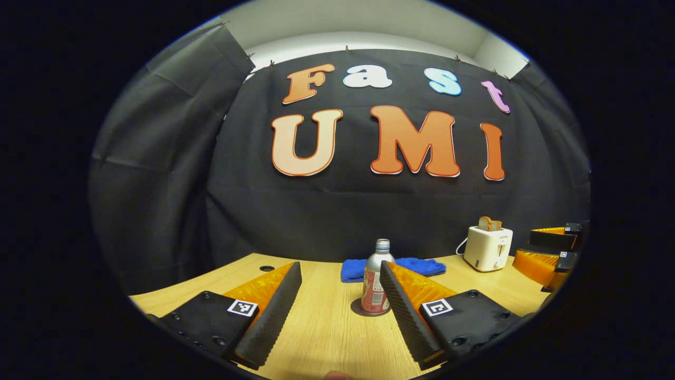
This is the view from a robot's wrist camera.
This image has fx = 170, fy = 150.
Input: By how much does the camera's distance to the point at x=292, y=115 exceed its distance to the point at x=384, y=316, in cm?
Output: 41.3
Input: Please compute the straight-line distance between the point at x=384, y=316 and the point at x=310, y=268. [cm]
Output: 34.6
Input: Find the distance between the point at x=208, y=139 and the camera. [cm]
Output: 62.7
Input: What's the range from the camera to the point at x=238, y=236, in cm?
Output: 62.8
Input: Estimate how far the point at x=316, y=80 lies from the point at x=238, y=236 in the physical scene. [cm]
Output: 95.4
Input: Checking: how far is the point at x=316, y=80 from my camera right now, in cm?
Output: 70.3
